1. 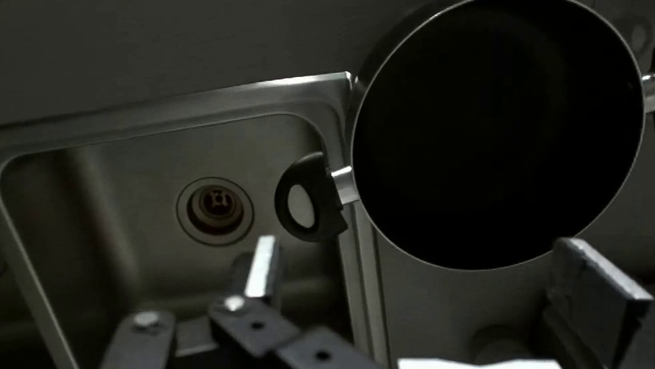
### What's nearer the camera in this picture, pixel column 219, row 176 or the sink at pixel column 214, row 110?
The sink at pixel column 214, row 110

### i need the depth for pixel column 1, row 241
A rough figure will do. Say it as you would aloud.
Five hundred seventy-three millimetres

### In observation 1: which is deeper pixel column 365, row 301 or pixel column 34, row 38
Pixel column 365, row 301

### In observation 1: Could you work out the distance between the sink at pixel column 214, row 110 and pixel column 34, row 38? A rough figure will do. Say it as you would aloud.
One hundred eighty-two millimetres

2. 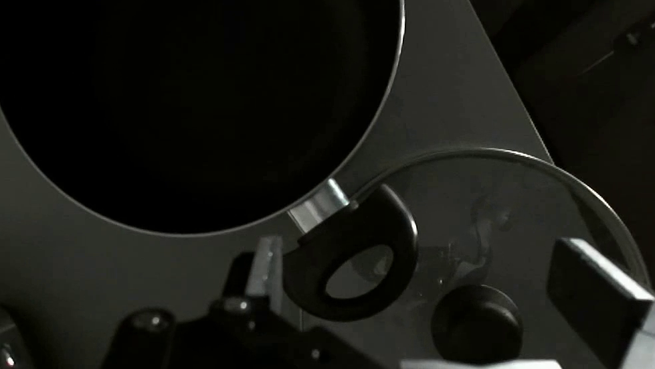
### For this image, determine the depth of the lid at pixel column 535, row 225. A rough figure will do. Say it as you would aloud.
Three hundred sixty-four millimetres

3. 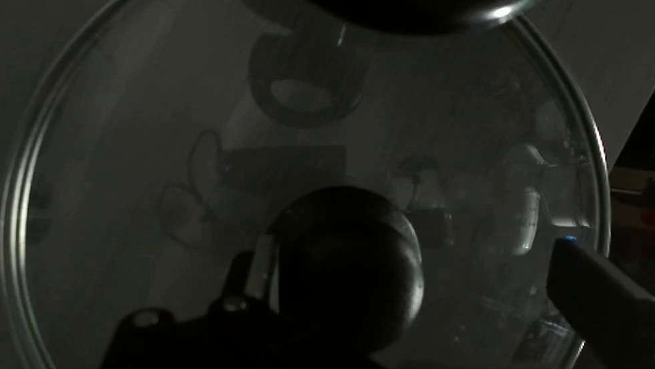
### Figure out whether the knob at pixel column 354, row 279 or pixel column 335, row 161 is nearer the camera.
The knob at pixel column 354, row 279

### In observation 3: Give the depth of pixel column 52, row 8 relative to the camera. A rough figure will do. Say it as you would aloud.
One hundred eighty-nine millimetres

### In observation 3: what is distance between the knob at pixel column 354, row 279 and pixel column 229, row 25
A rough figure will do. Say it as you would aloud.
One hundred eighteen millimetres

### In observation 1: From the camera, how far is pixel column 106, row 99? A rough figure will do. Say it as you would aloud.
Five hundred three millimetres

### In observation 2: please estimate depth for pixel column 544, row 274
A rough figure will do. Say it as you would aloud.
Three hundred sixty-two millimetres

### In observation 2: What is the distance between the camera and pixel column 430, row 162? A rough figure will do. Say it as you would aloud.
Three hundred seventy-two millimetres

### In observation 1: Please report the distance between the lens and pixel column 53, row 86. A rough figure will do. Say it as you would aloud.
Four hundred ninety-six millimetres

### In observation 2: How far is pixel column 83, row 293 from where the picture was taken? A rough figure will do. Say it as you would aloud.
Three hundred ninety-nine millimetres

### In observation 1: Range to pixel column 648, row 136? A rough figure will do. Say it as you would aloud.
Five hundred thirty-nine millimetres

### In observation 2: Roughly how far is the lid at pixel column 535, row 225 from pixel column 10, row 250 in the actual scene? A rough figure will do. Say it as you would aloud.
Four hundred twenty-one millimetres

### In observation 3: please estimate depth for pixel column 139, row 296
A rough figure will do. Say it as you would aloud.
Two hundred ten millimetres

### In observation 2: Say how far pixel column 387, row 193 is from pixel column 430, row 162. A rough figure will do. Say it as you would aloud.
One hundred nine millimetres

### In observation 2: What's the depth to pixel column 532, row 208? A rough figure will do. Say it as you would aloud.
Three hundred sixty-four millimetres

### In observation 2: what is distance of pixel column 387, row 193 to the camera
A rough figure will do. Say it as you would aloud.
Two hundred seventy-five millimetres

